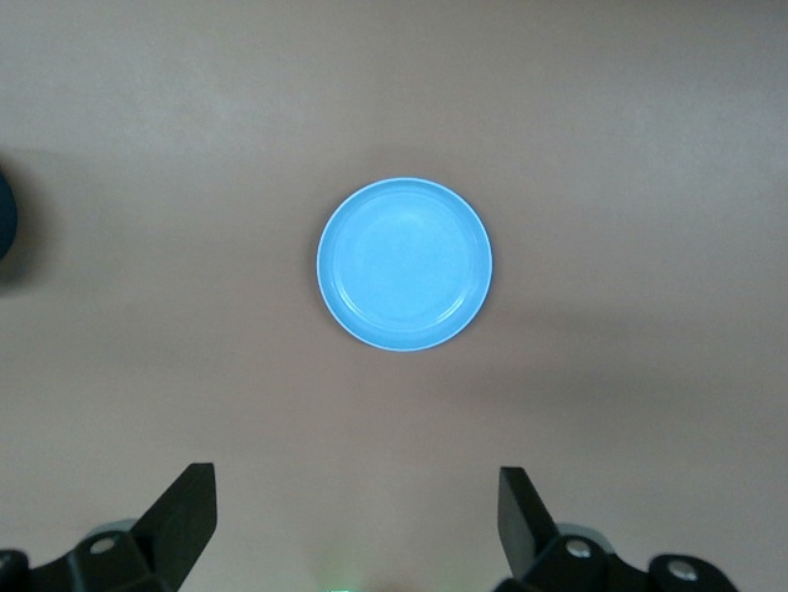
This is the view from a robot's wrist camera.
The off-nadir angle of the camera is 12°.
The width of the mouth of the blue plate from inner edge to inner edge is 0.186 m.
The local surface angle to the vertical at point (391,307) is 89°.
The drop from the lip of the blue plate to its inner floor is 0.012 m.
